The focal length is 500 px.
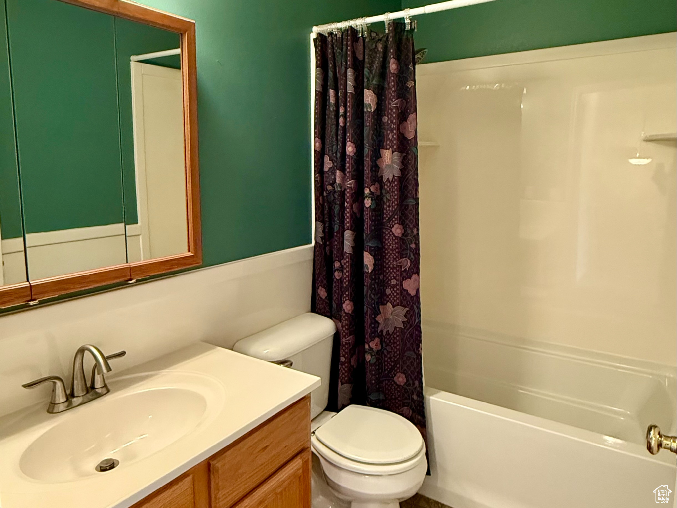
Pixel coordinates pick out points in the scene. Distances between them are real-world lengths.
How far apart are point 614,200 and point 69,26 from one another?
7.42ft

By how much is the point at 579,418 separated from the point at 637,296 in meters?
0.65

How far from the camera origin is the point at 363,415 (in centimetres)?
201

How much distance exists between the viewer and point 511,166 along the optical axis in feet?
8.44

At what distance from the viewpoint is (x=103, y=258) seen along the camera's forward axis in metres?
1.43

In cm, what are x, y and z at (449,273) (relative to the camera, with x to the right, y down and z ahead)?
(63, 11, 284)

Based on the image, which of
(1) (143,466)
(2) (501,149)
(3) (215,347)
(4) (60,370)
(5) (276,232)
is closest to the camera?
(1) (143,466)

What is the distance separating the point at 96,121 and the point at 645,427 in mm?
2516

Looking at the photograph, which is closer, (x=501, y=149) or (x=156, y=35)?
(x=156, y=35)

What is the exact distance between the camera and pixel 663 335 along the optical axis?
233 centimetres

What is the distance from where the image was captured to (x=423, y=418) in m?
2.09

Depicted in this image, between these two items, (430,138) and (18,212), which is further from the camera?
(430,138)

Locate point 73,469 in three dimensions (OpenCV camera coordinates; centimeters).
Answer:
(-64, 52, 121)

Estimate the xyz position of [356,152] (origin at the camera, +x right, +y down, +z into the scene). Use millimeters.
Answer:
(72, -410, 2045)

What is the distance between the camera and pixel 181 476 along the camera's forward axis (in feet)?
3.67

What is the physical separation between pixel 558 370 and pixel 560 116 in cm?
125

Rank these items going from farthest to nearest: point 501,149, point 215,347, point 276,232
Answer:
1. point 501,149
2. point 276,232
3. point 215,347

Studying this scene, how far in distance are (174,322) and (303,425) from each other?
21.5 inches

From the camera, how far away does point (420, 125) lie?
2785 millimetres

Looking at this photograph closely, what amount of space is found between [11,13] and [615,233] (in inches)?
95.5

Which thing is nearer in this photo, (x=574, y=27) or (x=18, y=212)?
(x=18, y=212)

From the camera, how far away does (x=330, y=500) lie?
195 centimetres

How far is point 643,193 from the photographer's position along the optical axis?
2.28 meters
